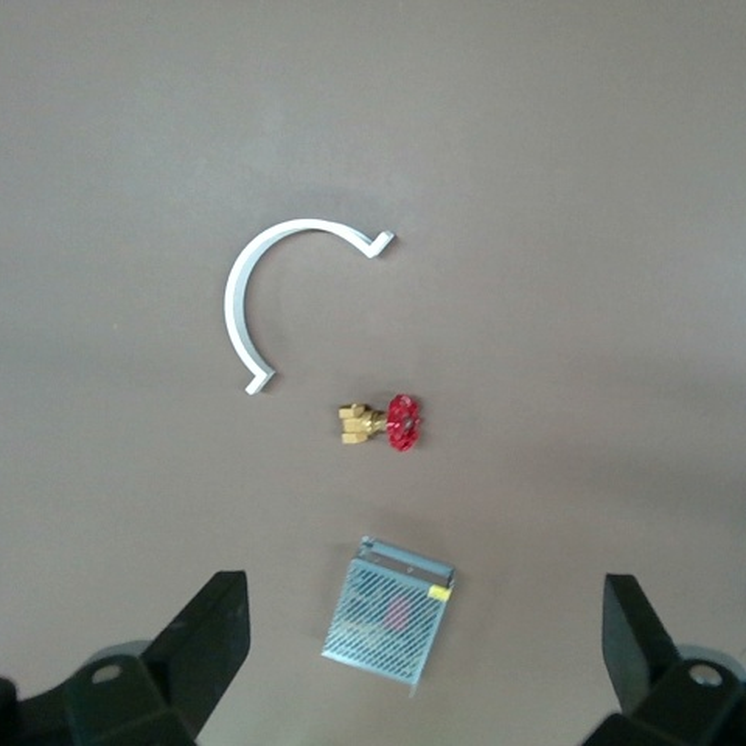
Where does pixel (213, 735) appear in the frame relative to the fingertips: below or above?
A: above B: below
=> B: below
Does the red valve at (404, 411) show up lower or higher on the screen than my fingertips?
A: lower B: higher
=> B: higher
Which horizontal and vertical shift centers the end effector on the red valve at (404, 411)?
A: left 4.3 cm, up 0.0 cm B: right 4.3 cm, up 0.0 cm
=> A: left 4.3 cm, up 0.0 cm
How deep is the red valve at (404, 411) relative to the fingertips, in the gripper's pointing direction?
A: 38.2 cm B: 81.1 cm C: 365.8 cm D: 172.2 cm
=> A: 38.2 cm
